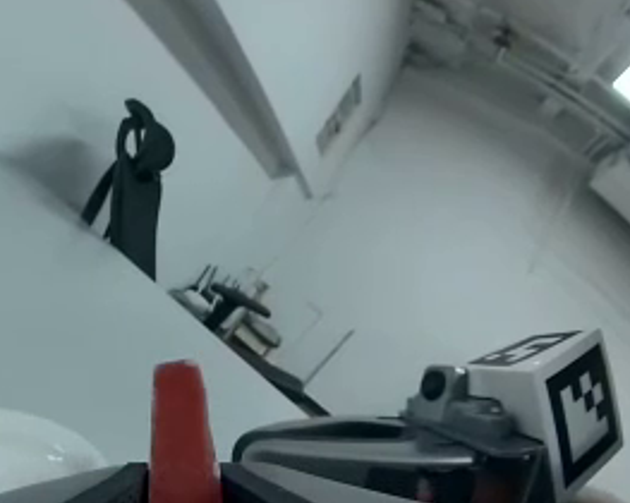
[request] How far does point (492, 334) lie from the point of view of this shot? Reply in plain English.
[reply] The camera is separated from point (492, 334) by 2.93 metres.
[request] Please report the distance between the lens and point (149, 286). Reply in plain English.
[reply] By my estimate, point (149, 286) is 0.65 metres from the camera.
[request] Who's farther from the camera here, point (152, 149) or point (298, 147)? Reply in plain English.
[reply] Ranking point (152, 149) and point (298, 147) by depth, the farther comes out as point (298, 147).
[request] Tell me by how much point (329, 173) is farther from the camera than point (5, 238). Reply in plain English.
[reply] Point (329, 173) is farther from the camera than point (5, 238) by 2.64 metres.
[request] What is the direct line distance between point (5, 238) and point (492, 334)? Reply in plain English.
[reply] Point (5, 238) and point (492, 334) are 3.21 metres apart.
